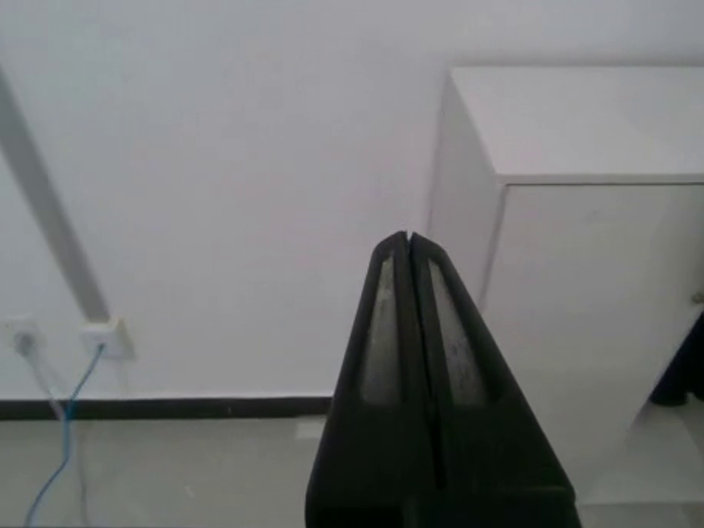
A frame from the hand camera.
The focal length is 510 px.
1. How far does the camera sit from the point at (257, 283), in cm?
~88.6cm.
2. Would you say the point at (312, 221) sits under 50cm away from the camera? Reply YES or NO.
NO.
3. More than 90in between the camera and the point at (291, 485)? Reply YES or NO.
NO.
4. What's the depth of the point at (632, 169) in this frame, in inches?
~17.0in.
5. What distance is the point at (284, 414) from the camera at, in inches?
~44.4in.
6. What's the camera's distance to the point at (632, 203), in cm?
~44.2cm.
